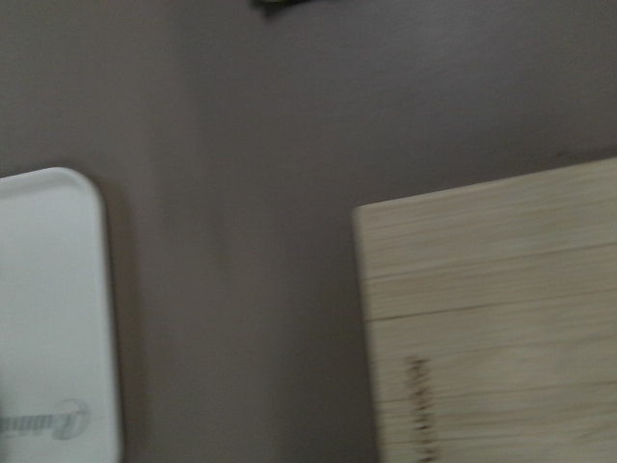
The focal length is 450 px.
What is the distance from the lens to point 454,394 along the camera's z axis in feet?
0.671

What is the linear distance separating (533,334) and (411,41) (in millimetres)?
172

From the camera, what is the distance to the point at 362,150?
0.871 ft

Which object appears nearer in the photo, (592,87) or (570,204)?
(570,204)

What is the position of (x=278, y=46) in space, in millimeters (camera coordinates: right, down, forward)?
(-20, -114, 278)

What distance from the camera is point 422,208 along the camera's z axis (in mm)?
211

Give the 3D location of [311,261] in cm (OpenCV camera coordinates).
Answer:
(0.1, 1.9, 27.2)

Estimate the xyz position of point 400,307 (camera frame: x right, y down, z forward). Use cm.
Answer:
(4.3, 3.7, 21.2)

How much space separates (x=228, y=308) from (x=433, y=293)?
135 millimetres

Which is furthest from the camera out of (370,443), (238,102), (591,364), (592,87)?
(238,102)

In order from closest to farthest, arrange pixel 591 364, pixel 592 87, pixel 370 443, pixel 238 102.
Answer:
pixel 591 364 < pixel 592 87 < pixel 370 443 < pixel 238 102

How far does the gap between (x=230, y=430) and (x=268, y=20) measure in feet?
0.853

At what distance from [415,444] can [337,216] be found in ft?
0.421

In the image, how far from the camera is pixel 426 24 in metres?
0.256

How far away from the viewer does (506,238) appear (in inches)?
7.93

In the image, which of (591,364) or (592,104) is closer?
(591,364)

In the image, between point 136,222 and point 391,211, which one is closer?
point 391,211

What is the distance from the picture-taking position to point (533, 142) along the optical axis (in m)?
0.243

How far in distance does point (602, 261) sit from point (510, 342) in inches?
2.06

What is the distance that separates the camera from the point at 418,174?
0.845 ft

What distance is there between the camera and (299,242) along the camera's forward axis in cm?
27.4

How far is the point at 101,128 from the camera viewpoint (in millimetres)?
307
